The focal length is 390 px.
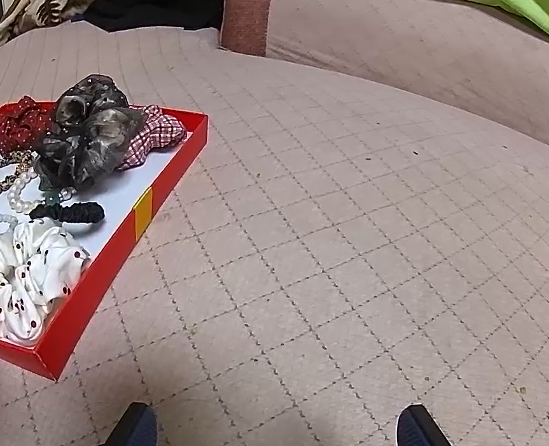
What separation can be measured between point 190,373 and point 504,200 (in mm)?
352

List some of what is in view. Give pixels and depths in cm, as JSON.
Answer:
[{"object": "pink bolster", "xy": [410, 31], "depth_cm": 55.0}]

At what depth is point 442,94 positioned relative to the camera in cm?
58.1

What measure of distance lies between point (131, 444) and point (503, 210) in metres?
0.39

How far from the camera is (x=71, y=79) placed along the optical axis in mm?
497

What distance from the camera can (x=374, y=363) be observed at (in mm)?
209

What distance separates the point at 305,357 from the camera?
207 millimetres

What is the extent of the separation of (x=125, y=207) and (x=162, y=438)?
6.91 inches

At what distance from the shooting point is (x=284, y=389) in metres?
0.19

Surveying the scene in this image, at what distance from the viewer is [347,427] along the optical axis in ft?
0.58

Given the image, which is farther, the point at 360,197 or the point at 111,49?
the point at 111,49

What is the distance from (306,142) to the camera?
39.0 centimetres

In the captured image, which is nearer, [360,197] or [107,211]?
[107,211]

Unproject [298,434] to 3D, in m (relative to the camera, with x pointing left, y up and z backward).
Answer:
(-0.012, -0.103, -0.171)

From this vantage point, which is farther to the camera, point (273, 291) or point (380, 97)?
point (380, 97)

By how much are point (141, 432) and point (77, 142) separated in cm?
24.0

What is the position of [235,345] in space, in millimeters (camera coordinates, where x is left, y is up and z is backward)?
(22, -67, -208)

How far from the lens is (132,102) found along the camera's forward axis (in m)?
0.43
